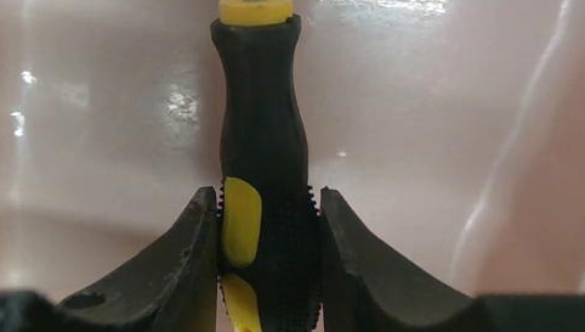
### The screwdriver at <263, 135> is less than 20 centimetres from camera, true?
yes

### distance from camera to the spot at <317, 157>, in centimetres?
It's roughly 16.6 centimetres from the lens.

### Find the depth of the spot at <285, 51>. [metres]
Roughly 0.115 metres from the viewpoint.

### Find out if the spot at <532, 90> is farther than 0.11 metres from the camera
yes

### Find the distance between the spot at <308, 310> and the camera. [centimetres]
That's 13.4 centimetres.

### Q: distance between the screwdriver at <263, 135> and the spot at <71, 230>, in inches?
approx 3.5 inches

